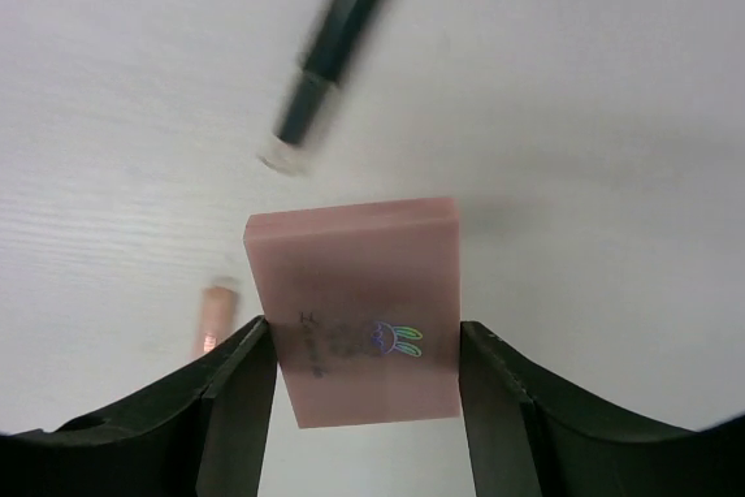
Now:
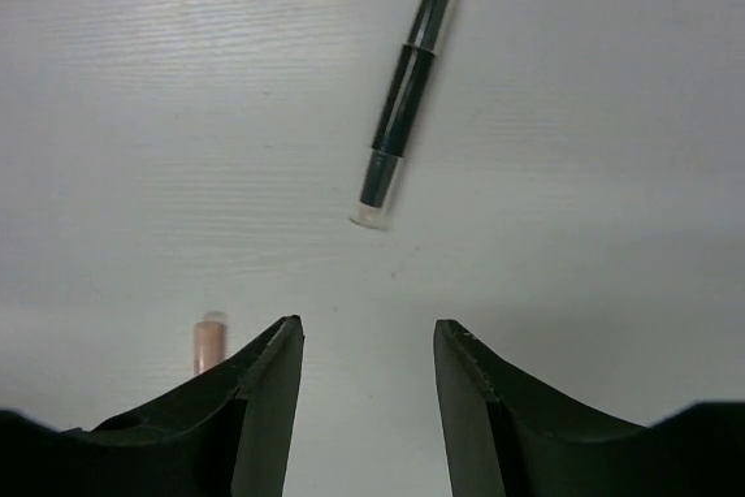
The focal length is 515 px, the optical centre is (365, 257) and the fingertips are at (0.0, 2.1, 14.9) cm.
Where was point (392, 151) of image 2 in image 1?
[325, 74]
